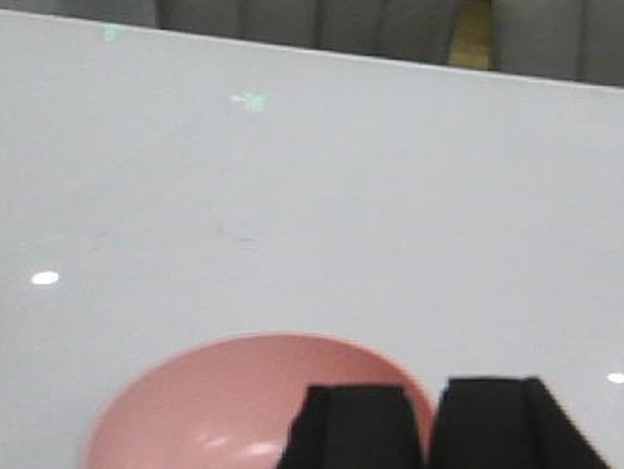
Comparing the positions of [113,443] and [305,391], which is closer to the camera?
[113,443]

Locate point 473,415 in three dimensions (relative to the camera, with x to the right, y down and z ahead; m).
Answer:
(0.018, 0.020, 0.101)

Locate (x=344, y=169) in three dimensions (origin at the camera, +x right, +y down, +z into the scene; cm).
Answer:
(2.5, -5.0, 70.4)

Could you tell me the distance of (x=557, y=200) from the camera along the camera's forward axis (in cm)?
65.7

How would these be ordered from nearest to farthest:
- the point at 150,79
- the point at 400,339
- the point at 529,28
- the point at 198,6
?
the point at 400,339 → the point at 150,79 → the point at 529,28 → the point at 198,6

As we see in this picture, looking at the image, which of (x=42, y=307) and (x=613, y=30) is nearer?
(x=42, y=307)

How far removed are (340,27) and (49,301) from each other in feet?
3.127

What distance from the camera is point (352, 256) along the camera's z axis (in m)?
0.584

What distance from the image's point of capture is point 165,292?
1.799 ft

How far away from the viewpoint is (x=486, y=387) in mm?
107

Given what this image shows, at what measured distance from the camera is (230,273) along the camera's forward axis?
0.566 m

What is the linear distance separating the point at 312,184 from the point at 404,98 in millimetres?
206

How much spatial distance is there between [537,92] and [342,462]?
80.8cm

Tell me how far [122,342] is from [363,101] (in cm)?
40.0

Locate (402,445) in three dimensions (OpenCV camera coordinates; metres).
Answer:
(0.009, 0.022, 0.096)

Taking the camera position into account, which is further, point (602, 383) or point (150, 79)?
point (150, 79)

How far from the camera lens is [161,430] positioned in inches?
15.54

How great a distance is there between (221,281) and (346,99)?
12.83 inches

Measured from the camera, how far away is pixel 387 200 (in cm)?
65.6

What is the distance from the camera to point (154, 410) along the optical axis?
0.393 metres

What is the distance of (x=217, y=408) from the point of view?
408mm

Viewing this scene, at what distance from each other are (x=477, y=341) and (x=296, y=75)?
45.4 cm

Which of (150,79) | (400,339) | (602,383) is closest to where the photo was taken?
(602,383)
